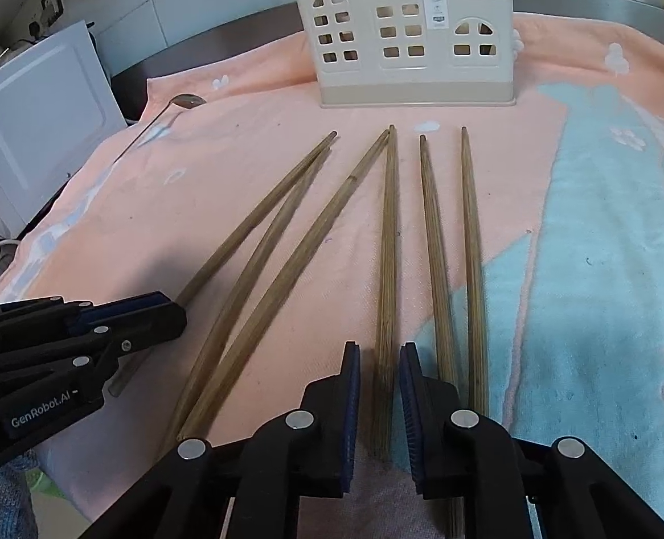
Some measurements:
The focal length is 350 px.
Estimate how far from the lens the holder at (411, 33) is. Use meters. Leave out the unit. 0.239
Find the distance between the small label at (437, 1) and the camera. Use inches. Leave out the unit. 8.3
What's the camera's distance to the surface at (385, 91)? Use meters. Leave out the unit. 0.289
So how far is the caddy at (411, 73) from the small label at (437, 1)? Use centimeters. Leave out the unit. 7.1
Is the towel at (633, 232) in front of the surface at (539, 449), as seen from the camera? no
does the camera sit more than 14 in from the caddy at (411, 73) no
